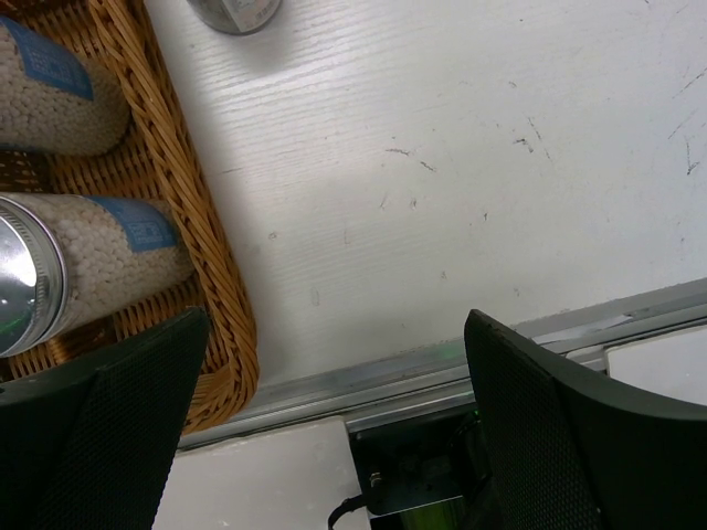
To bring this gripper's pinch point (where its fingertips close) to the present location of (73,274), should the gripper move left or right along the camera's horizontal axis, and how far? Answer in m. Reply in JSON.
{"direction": "left", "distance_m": 0.096}

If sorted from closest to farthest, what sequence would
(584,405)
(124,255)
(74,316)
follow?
1. (584,405)
2. (74,316)
3. (124,255)

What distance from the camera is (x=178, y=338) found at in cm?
12.5

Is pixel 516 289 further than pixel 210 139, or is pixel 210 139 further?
pixel 516 289

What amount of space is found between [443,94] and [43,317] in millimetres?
253

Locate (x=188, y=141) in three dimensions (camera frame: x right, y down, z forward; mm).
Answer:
(-106, -83, 275)

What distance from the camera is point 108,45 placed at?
0.712 ft

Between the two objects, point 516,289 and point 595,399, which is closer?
point 595,399

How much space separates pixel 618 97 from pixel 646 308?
15.6 cm

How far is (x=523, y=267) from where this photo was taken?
31.0cm

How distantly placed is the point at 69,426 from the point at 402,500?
0.315 meters

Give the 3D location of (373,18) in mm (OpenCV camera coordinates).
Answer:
(13, -162, 274)

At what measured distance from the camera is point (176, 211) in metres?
0.236

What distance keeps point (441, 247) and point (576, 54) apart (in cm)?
15.5

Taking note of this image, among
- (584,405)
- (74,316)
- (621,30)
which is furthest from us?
(621,30)

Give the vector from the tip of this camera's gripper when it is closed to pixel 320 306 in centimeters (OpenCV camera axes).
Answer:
(-1.7, 0.8, 16.0)

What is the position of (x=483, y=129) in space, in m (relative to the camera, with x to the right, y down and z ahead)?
(0.087, -0.096, 0.290)

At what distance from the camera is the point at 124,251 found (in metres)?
0.191

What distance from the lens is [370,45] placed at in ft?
0.909

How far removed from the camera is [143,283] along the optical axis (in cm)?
21.2

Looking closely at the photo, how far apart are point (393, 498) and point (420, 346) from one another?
12.6 cm

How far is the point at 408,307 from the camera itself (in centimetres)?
31.2

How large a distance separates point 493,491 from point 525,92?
9.71 inches

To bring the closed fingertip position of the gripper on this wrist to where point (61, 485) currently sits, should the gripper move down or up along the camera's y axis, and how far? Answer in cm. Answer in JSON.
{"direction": "down", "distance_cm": 2.1}

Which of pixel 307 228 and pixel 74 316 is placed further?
pixel 307 228

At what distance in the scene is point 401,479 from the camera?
13.18 inches

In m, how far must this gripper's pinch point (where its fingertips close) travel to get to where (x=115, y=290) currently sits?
0.105
